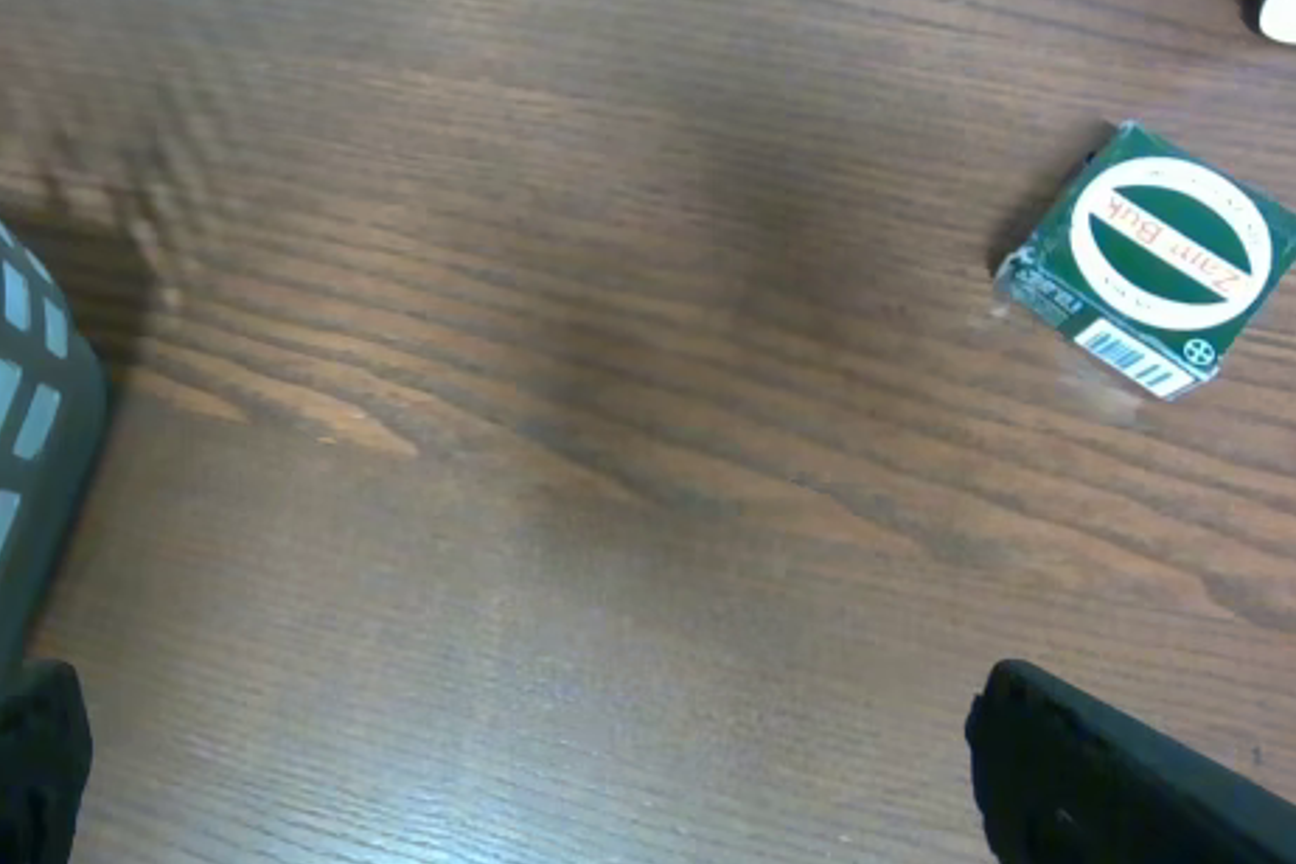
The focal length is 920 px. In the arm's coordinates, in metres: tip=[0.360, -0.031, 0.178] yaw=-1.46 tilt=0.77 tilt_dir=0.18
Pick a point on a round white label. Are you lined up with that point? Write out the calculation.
Round white label: at (1168, 172)
Going straight down, the gripper lands at: (555, 700)
Error right in the image ≈ 0.192 m
Error up in the image ≈ 0.158 m
Image right, in the arm's axes = (cos(yaw), sin(yaw)) = (cos(-1.46), sin(-1.46)) = (0.111, -0.994)
Image up, in the arm's axes = (-sin(yaw), cos(yaw)) = (0.994, 0.111)
Move = error right * image right + error up * image up = 0.192 * (0.111, -0.994) + 0.158 * (0.994, 0.111) = (0.178, -0.173) m
New position = tip + move = (0.360, -0.031) + (0.178, -0.173) = (0.538, -0.204) m
Length of the move = sqrt(0.178^2 + (-0.173)^2) = 0.248 m
Lined up (within 0.02 m)? 0.248 >= 0.02, so no
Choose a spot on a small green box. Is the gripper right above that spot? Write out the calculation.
Small green box: at (1162, 251)
Going straight down, the gripper lands at: (555, 700)
Error right in the image ≈ 0.186 m
Error up in the image ≈ 0.131 m
Image right, in the arm's axes = (cos(yaw), sin(yaw)) = (cos(-1.46), sin(-1.46)) = (0.111, -0.994)
Image up, in the arm's axes = (-sin(yaw), cos(yaw)) = (0.994, 0.111)
Move = error right * image right + error up * image up = 0.186 * (0.111, -0.994) + 0.131 * (0.994, 0.111) = (0.151, -0.170) m
New position = tip + move = (0.360, -0.031) + (0.151, -0.170) = (0.511, -0.201) m
Length of the move = sqrt(0.151^2 + (-0.170)^2) = 0.227 m
Lined up (within 0.02 m)? 0.227 >= 0.02, so no
